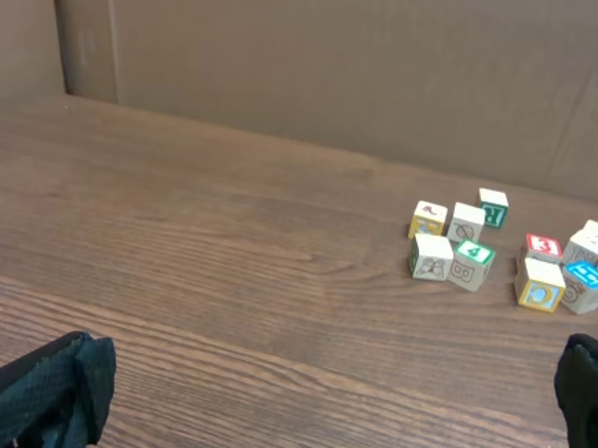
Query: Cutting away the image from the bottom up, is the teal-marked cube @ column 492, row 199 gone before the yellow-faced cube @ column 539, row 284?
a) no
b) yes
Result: a) no
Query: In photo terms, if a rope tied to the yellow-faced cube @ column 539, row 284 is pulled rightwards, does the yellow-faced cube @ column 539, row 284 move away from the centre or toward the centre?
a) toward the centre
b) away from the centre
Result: b) away from the centre
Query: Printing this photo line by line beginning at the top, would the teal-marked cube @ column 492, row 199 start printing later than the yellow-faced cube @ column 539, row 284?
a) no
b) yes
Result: a) no
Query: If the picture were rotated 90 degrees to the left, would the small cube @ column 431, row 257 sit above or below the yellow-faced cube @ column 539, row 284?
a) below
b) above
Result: a) below
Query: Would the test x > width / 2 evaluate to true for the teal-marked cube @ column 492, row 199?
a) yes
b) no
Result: a) yes
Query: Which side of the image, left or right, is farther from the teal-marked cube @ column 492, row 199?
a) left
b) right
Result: a) left
